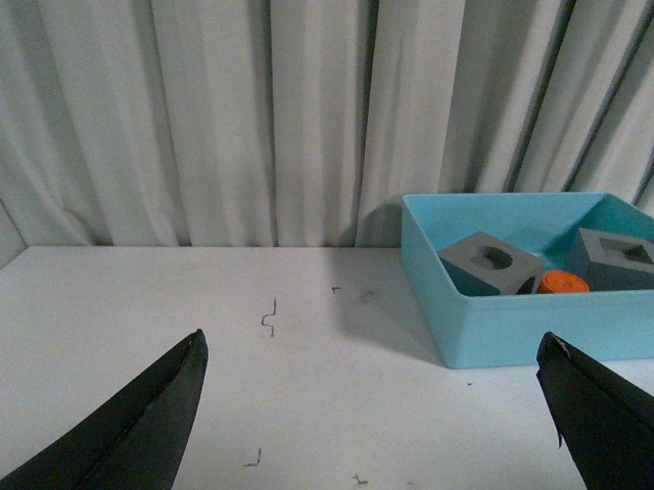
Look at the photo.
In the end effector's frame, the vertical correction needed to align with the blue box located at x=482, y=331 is 19.8cm down.
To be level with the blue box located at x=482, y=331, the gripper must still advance 22.8cm.
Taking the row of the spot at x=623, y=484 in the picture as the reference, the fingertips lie above it.
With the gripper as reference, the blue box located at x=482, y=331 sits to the right.
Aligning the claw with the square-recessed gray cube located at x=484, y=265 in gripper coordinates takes 17.2cm right and 17.7cm down.
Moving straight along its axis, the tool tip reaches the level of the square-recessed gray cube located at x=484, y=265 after 31.5cm.
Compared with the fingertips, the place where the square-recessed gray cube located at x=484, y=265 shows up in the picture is higher.
